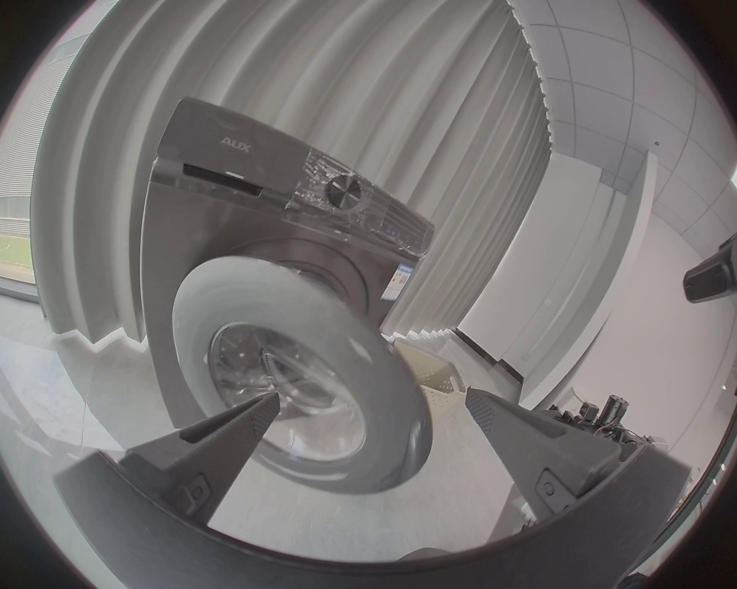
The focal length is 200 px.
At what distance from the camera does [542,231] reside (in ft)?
5.94

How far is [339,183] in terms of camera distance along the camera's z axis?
12.09 inches

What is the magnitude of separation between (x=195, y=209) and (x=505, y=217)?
2.19 m

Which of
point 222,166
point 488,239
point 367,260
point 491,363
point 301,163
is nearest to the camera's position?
point 222,166

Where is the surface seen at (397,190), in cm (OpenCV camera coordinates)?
(14.5, -49.7, 88.6)

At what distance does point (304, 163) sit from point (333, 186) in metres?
0.06

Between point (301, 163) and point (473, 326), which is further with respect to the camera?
point (473, 326)

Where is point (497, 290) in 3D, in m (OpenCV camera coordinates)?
(1.638, -0.040, 2.240)

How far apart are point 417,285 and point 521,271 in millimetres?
1637

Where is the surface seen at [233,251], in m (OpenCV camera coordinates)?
(-0.217, -0.068, 0.284)

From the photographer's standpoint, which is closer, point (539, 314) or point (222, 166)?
point (222, 166)

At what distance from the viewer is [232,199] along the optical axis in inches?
9.40

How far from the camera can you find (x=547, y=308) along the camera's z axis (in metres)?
1.88

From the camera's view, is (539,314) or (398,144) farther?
(539,314)

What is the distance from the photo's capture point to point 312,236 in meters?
0.34

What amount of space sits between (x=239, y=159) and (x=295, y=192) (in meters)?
0.10

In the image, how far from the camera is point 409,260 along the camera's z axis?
1.684 feet

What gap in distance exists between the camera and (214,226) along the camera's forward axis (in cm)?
24.5

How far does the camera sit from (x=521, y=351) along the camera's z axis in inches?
83.03

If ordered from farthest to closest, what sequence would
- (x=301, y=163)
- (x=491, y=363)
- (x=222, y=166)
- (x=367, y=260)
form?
(x=491, y=363) > (x=367, y=260) > (x=301, y=163) > (x=222, y=166)

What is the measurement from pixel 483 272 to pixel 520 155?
1.24 m

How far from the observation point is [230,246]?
277 mm

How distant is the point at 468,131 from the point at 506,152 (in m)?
0.56
